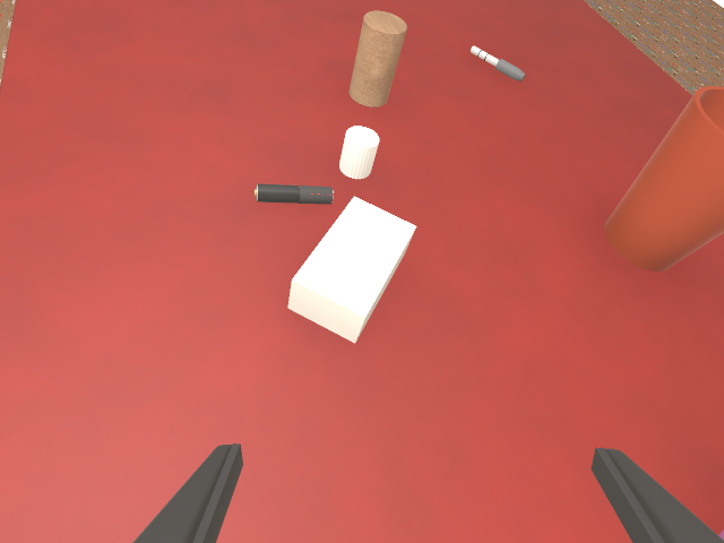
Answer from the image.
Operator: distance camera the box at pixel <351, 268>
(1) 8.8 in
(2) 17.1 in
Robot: 1
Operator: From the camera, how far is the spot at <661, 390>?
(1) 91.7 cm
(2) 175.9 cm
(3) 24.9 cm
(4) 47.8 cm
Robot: 3
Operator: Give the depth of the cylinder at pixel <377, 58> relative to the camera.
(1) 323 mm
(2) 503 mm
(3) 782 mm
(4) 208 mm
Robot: 1
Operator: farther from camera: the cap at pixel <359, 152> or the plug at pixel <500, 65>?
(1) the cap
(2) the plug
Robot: 2
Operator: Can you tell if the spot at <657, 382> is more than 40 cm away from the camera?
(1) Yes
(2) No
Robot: 2
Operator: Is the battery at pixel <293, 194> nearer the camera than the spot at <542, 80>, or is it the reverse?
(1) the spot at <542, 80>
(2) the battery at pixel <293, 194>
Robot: 2
